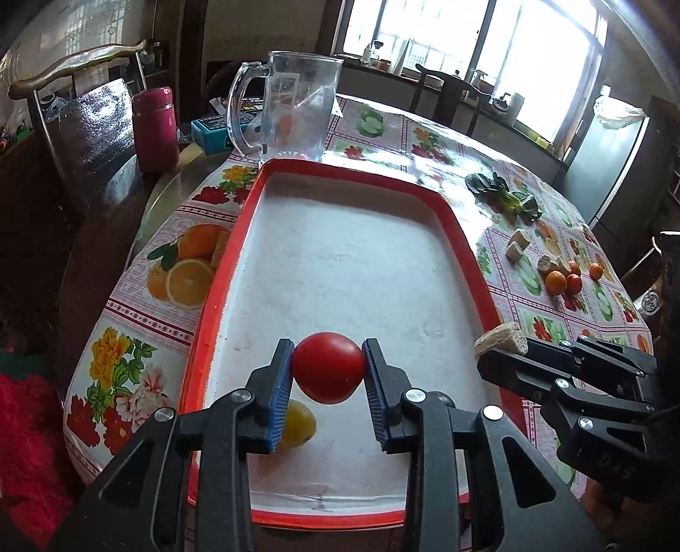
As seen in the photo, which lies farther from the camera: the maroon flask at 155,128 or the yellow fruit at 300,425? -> The maroon flask
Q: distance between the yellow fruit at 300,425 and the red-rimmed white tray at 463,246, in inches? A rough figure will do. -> About 8 in
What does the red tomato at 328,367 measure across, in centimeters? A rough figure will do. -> About 3 cm
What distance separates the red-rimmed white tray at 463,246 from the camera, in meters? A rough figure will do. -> About 0.23 m
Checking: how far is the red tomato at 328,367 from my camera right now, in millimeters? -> About 101 mm
